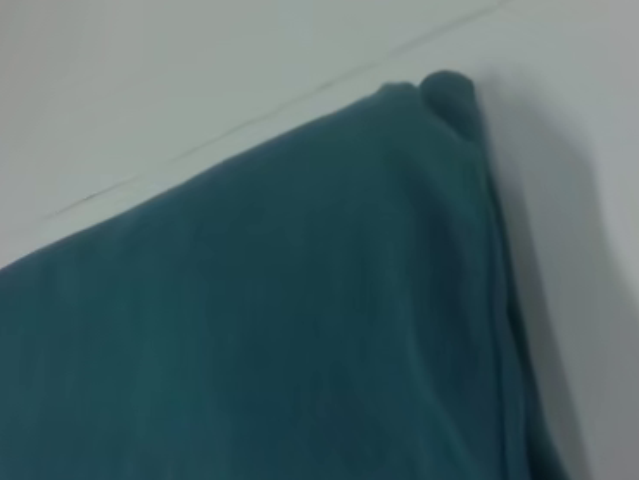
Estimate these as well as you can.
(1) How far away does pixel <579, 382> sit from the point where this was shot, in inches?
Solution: approx. 10.1 inches
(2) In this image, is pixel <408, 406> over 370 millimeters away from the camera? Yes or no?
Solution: no
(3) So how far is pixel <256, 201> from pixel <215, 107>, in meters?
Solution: approx. 0.087 meters
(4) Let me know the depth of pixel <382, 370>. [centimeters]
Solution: approx. 27.2 centimeters
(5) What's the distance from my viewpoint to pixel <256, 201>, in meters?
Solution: approx. 0.328 meters
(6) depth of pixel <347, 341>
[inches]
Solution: approx. 11.1 inches
